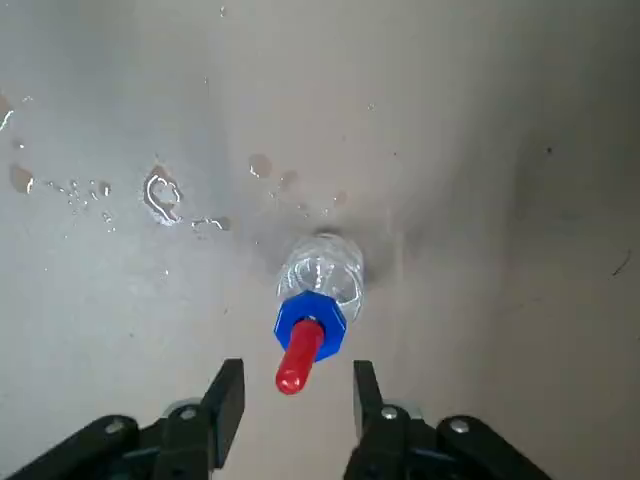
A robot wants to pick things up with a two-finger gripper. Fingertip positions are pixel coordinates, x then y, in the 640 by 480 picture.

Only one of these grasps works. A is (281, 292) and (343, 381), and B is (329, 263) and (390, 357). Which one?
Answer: A

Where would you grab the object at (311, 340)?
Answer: [[268, 324], [343, 347]]

